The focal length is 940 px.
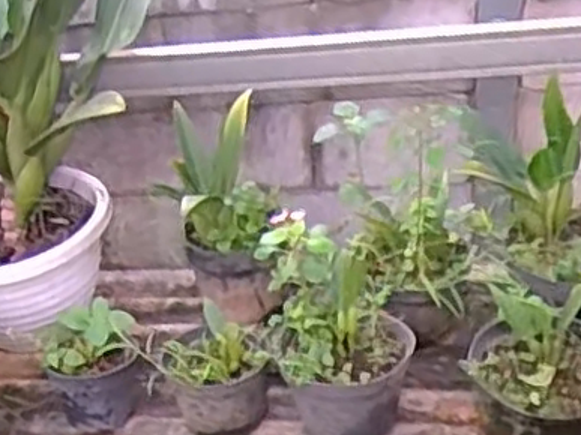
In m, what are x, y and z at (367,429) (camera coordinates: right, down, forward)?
(0.098, 0.280, 1.242)

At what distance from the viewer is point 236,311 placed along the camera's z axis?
149.3 centimetres

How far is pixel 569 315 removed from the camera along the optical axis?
118.5cm

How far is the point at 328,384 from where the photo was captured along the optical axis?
1208 millimetres

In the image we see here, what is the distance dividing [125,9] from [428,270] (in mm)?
657

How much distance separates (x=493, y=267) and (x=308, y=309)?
27.7cm

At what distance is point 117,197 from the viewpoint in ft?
6.84

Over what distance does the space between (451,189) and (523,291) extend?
20.7cm

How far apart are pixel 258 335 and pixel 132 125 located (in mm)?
878

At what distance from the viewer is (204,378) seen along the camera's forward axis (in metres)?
1.23

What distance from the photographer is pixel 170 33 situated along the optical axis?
1916 millimetres

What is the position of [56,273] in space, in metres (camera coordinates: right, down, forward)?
(-0.359, 0.086, 1.401)

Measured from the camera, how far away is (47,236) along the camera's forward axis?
147.2 cm

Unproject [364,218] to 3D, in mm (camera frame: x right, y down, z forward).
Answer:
(108, 3, 1470)

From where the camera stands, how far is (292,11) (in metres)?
1.88

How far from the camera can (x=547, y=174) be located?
1.36 metres

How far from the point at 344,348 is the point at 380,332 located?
0.191ft
